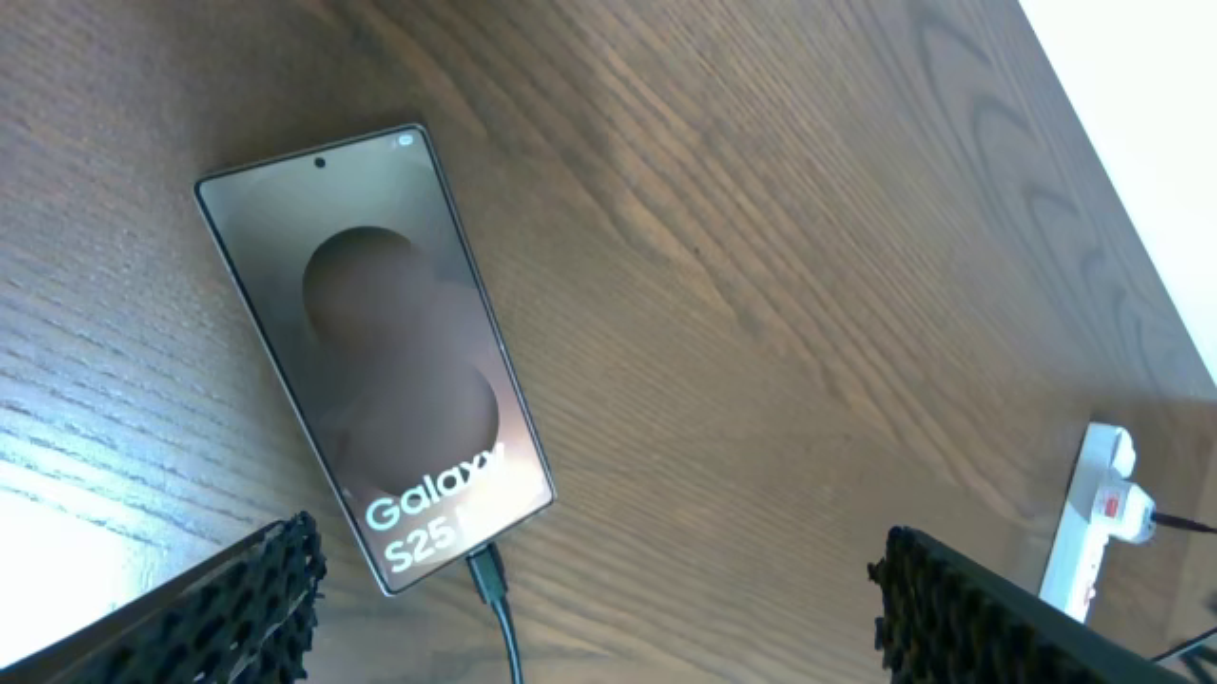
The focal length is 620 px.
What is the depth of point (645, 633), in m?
0.318
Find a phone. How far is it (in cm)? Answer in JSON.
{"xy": [331, 217], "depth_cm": 21.0}
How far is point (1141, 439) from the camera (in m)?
0.723
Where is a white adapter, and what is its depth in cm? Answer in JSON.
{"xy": [1109, 504], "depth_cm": 57.9}
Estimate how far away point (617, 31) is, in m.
0.279
